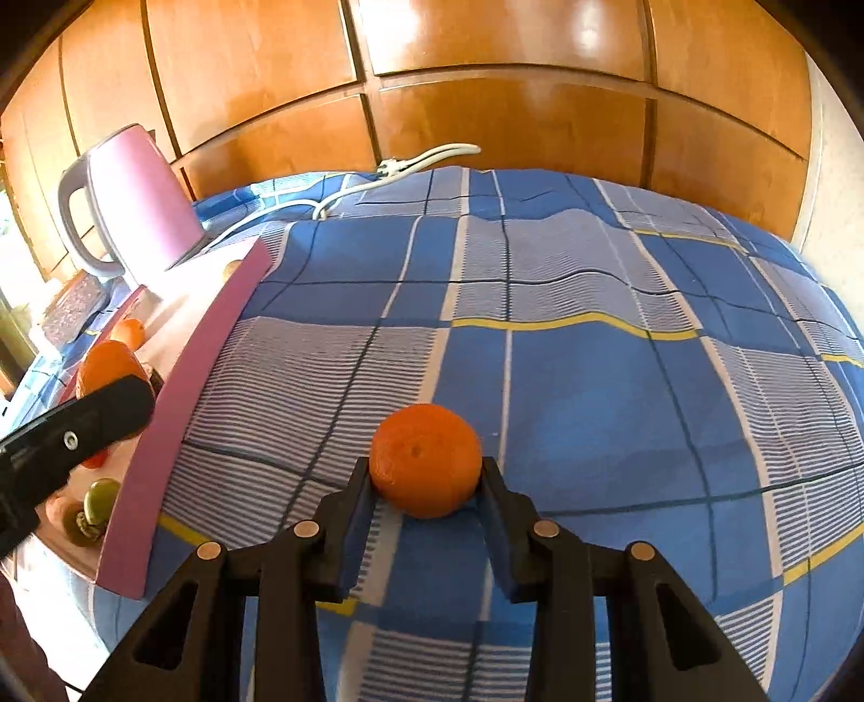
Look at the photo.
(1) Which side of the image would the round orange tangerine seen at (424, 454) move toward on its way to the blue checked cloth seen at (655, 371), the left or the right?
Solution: right
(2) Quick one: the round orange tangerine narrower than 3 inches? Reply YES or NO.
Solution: YES
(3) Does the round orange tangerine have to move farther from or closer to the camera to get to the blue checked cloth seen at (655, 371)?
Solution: farther
